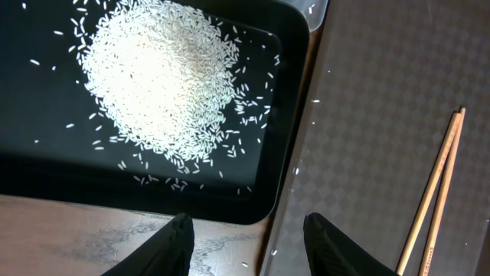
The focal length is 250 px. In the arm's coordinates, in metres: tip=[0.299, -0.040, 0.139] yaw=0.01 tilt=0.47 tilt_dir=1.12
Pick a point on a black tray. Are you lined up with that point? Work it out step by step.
Black tray: pixel (55, 169)
Going straight down, the gripper lands at: (211, 167)
Offset right in the picture: about -0.134 m
Offset up in the picture: about 0.000 m
Picture right, in the arm's axes = (cos(yaw), sin(yaw)) = (cos(0.01), sin(0.01)) = (1.000, 0.010)
Picture up, in the arm's axes = (-sin(yaw), cos(yaw)) = (-0.010, 1.000)
Move = offset right * picture right + offset up * picture up = -0.134 * (1.000, 0.010) + 0.000 * (-0.010, 1.000) = (-0.134, -0.001) m
New position = tip + move = (0.299, -0.040) + (-0.134, -0.001) = (0.165, -0.041) m
Distance to move = sqrt((-0.134)^2 + (-0.001)^2) = 0.134 m
Lined up (within 0.02 m)? 0.134 >= 0.02, so no
